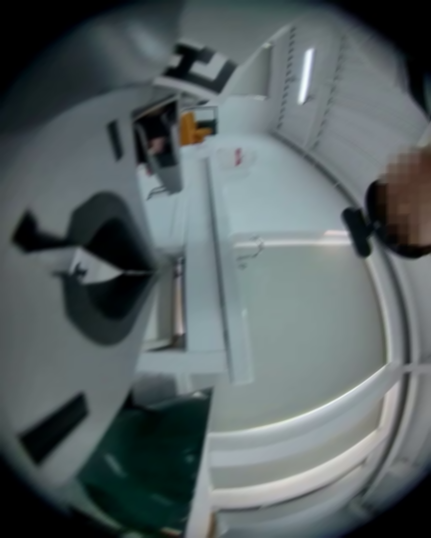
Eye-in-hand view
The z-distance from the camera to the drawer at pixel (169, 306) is 34.2 centimeters.
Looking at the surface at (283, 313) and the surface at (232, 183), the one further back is the surface at (232, 183).
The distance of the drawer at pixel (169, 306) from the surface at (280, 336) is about 83.9 centimeters.
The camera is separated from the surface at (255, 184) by 120.6 centimeters.
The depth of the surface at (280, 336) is 81.0 centimeters.
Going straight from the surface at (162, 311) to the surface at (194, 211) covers 34.2 centimeters.
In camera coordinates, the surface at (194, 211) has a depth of 41.3 centimeters.
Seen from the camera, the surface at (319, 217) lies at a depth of 102.3 centimeters.
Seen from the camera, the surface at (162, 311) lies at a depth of 34.4 centimeters.
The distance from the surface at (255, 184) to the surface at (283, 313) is 131.6 centimeters.
